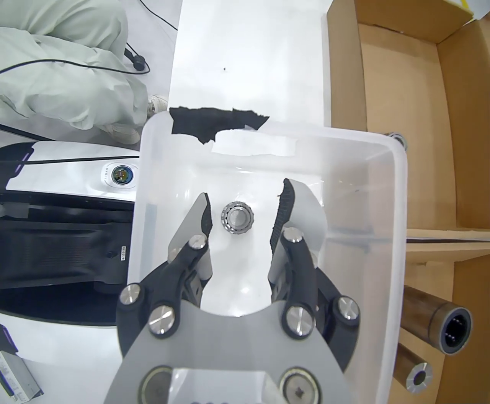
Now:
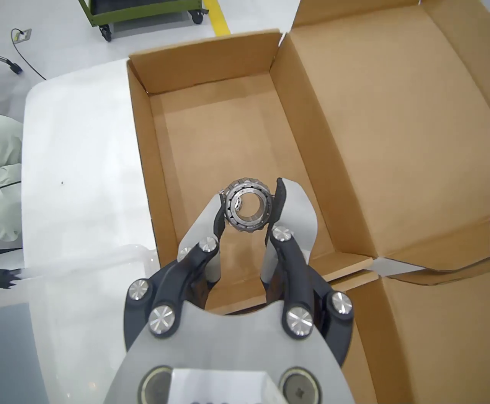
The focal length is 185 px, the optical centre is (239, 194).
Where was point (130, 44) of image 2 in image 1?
out of view
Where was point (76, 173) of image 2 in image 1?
[240, 66]
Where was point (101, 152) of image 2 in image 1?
[270, 53]
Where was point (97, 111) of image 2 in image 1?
[271, 11]
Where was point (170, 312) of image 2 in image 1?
on the gripper
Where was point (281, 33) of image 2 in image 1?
[472, 17]
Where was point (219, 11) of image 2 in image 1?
out of view
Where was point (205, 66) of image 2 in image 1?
[398, 12]
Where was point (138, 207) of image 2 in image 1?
[299, 122]
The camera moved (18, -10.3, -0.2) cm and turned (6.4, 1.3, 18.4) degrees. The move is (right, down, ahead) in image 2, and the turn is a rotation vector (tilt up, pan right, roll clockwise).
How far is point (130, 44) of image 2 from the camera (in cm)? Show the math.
Same point in image 1: out of view, so can't triangulate
Depth by eye: about 101.7 cm
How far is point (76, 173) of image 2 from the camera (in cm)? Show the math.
Same point in image 1: (240, 66)
Lens distortion: too large to triangulate
Depth by eye: about 25.4 cm
